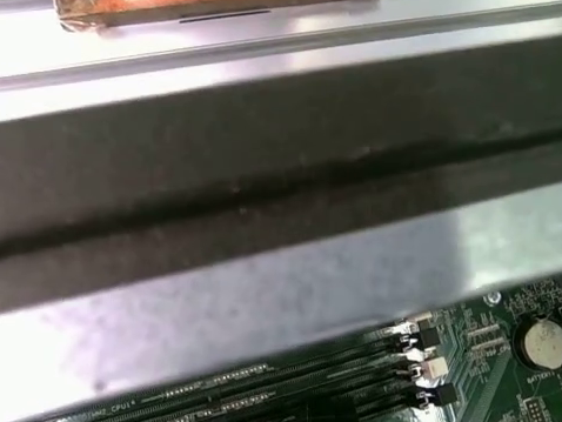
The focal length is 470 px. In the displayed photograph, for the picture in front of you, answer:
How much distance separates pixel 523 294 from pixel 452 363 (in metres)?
0.04

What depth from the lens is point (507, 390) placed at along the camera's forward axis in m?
0.18

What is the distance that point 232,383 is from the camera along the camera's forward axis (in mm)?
166

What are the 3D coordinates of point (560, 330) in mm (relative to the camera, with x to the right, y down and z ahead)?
(114, 49, 181)

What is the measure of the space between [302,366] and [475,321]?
0.242 ft

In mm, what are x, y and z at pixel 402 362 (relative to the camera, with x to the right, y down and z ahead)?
(47, 58, 175)

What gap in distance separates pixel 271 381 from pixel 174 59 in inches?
6.05

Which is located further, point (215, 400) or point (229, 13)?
point (229, 13)

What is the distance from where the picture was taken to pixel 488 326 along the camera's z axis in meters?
0.18

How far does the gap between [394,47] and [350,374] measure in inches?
6.53

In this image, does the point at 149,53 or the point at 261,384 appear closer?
the point at 261,384

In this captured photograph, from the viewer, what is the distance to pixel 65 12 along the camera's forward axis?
0.708 feet

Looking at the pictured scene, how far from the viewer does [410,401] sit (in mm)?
170

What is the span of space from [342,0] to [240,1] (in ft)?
0.18

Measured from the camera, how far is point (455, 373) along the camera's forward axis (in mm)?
177

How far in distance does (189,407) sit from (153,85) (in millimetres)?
144

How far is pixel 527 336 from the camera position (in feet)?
0.58

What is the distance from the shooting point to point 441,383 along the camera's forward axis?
165 mm

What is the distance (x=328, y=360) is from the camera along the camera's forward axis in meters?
0.17

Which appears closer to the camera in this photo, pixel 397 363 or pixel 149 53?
pixel 397 363

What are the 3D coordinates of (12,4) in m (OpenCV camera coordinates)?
(-0.123, -0.095, 0.224)
